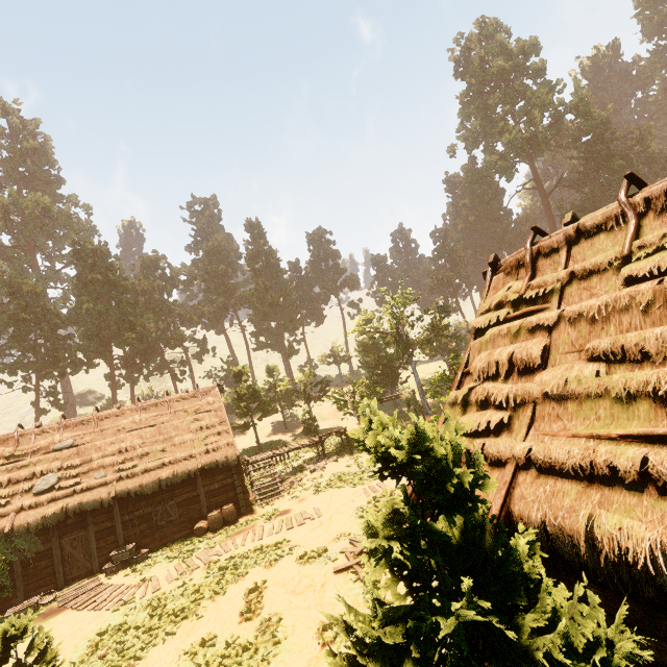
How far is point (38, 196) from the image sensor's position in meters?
47.7

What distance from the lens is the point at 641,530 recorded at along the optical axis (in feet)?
11.4

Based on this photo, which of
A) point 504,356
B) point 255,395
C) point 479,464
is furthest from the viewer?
point 255,395

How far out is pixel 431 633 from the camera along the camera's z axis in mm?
2762

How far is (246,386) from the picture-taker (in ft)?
106

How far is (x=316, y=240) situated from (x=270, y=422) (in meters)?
36.7

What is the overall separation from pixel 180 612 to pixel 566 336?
46.6 ft

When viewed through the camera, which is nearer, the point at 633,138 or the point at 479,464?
the point at 479,464

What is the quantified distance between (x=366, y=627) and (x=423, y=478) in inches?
55.2

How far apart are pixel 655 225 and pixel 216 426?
21214 mm

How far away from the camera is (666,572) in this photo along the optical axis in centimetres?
317

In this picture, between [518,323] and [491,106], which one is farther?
[491,106]

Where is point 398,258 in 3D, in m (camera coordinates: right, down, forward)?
(14.14, -16.17, 72.38)

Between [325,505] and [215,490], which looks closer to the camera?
[325,505]

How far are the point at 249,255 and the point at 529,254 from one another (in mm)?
57438

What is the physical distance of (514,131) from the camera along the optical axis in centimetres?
4578

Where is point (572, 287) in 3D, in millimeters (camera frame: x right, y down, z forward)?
(4614, -895, 6434)

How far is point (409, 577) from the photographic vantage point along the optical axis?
3730 mm

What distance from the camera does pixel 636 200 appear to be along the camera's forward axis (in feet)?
19.7

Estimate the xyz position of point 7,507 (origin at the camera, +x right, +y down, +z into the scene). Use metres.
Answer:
(-15.29, 8.15, 15.66)

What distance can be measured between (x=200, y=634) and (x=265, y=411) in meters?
23.3

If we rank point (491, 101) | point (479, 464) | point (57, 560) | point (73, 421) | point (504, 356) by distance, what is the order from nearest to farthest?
point (479, 464) < point (504, 356) < point (57, 560) < point (73, 421) < point (491, 101)

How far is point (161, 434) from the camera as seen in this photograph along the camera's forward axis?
65.6 ft
